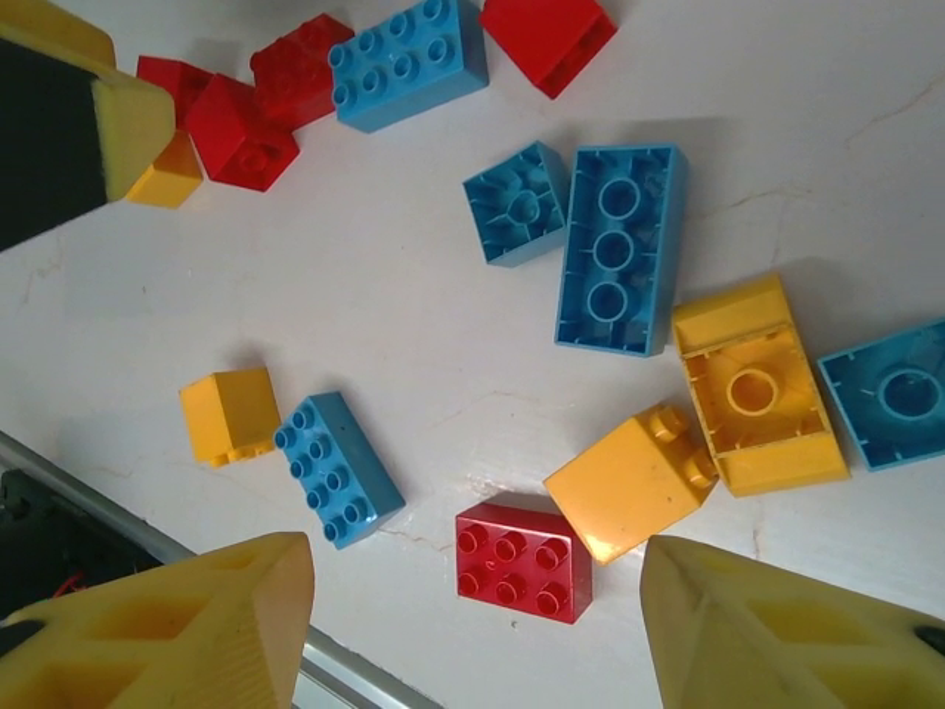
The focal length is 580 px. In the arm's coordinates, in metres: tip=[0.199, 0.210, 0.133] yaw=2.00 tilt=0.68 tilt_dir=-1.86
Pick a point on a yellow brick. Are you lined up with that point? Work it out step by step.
Yellow brick: pixel (635, 483)
Spot straight below the gripper: (634, 459)
Gap right in the image: about 0.001 m
Gap up in the image: about -0.008 m
Image right, in the arm's axes = (cos(yaw), sin(yaw)) = (cos(2.00), sin(2.00)) = (-0.416, 0.909)
Image up, in the arm's axes = (-sin(yaw), cos(yaw)) = (-0.909, -0.416)
Move = gap right * image right + gap up * image up = 0.001 * (-0.416, 0.909) + (-0.008) * (-0.909, -0.416) = (0.007, 0.004) m
Target = tip + move = (0.199, 0.210) + (0.007, 0.004) = (0.206, 0.214) m
Distance to move = sqrt(0.007^2 + 0.004^2) = 0.008 m
Lined up (within 0.02 m)? 0.008 < 0.02, so yes
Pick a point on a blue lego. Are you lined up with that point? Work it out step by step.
Blue lego: pixel (888, 383)
Spot straight below the gripper: (634, 459)
Gap right in the image: about 0.062 m
Gap up in the image: about 0.025 m
Image right, in the arm's axes = (cos(yaw), sin(yaw)) = (cos(2.00), sin(2.00)) = (-0.416, 0.909)
Image up, in the arm's axes = (-sin(yaw), cos(yaw)) = (-0.909, -0.416)
Move = gap right * image right + gap up * image up = 0.062 * (-0.416, 0.909) + 0.025 * (-0.909, -0.416) = (-0.049, 0.046) m
Target = tip + move = (0.199, 0.210) + (-0.049, 0.046) = (0.150, 0.256) m
Distance to move = sqrt((-0.049)^2 + 0.046^2) = 0.067 m
Lined up (within 0.02 m)? 0.067 >= 0.02, so no
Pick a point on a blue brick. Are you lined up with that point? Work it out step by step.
Blue brick: pixel (349, 488)
Spot straight below the gripper: (634, 459)
Gap right in the image: about -0.126 m
Gap up in the image: about -0.031 m
Image right, in the arm's axes = (cos(yaw), sin(yaw)) = (cos(2.00), sin(2.00)) = (-0.416, 0.909)
Image up, in the arm's axes = (-sin(yaw), cos(yaw)) = (-0.909, -0.416)
Move = gap right * image right + gap up * image up = -0.126 * (-0.416, 0.909) + (-0.031) * (-0.909, -0.416) = (0.081, -0.102) m
Target = tip + move = (0.199, 0.210) + (0.081, -0.102) = (0.280, 0.108) m
Distance to move = sqrt(0.081^2 + (-0.102)^2) = 0.130 m
Lined up (within 0.02 m)? 0.130 >= 0.02, so no
